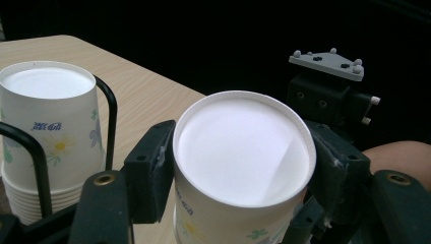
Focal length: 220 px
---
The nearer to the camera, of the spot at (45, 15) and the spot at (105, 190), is the spot at (105, 190).
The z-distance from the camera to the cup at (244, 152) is 7.7 cm.
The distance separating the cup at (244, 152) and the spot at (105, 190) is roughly 4.5 cm.
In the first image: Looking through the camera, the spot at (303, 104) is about 17.6 cm away.
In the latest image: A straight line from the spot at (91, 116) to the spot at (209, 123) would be 12.0 cm long.
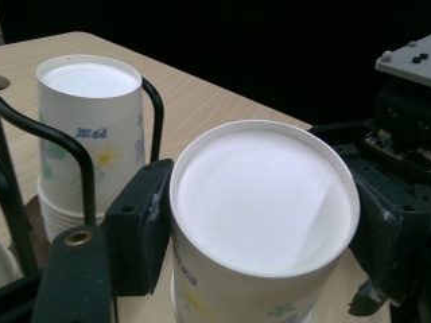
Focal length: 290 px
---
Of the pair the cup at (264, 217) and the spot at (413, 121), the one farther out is the spot at (413, 121).
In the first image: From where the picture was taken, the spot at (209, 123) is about 8.4 cm away.
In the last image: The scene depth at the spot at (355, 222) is 7.1 cm.
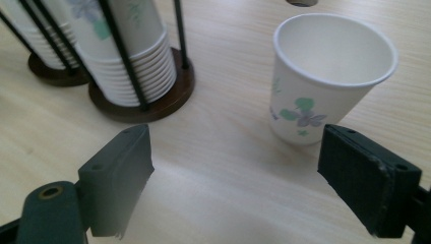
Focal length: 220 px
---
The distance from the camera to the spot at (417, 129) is 19.1 cm.
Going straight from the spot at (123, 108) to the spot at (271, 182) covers 14.1 cm.
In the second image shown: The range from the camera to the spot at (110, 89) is 16.0 cm.
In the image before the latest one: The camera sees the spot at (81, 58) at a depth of 18.0 cm.
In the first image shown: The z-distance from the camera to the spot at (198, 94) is 51.5 cm.
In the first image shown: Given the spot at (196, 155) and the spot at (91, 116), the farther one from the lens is the spot at (91, 116).
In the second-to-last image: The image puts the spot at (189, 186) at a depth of 8.2 cm.
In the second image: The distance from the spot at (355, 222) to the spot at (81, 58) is 17.7 cm.
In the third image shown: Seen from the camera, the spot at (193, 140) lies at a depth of 19.2 cm.
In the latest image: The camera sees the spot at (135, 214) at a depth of 15.7 cm.
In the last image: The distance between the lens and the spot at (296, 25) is 15.9 cm.
